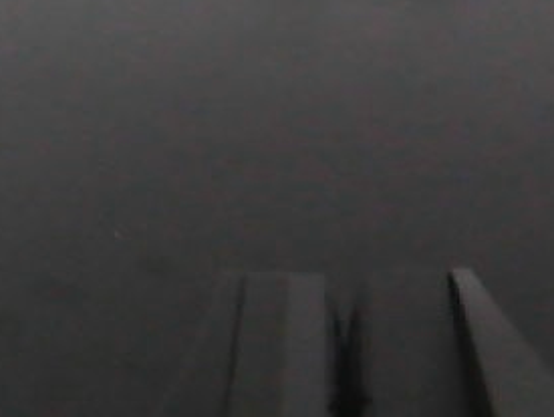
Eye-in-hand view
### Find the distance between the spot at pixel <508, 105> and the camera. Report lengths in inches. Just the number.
19.9

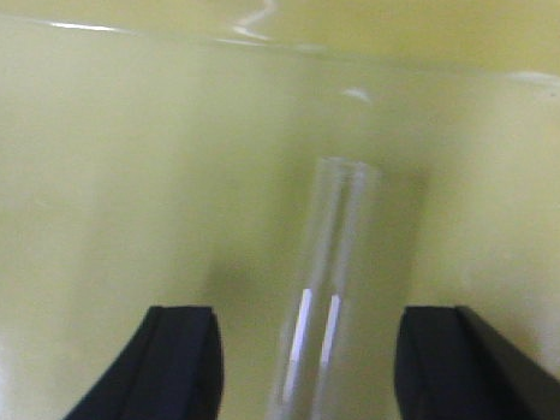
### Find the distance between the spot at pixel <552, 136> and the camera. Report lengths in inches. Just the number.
6.4

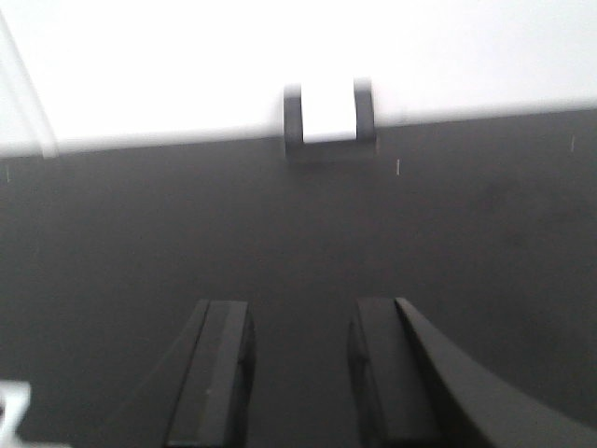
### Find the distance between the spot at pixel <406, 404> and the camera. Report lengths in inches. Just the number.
3.2

